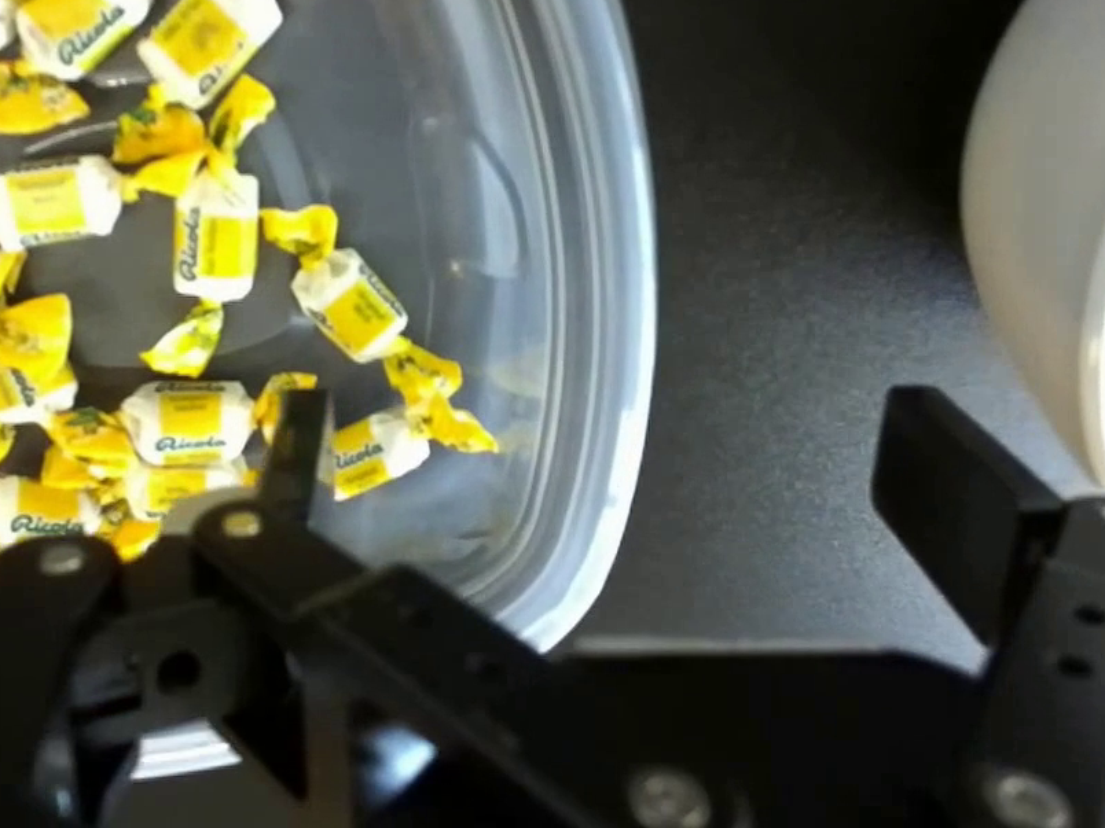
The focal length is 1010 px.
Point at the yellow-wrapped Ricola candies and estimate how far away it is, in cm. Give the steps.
Pixel: (48, 199)
Endpoints: (84, 155), (96, 235)
Size in pixels = sqrt((96 - 84)^2 + (235 - 155)^2) = 81 px
Real size: about 1.5 cm
Depth = focal length * real size / size in pixels = 1010 * 1.5 / 81 = 18.7 cm
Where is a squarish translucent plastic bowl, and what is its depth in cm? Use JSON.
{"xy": [609, 239], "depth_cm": 16.8}
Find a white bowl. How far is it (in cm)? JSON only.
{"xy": [1064, 155], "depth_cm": 16.4}
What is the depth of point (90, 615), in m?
0.098
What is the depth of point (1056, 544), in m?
0.114
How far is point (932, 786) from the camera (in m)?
0.079
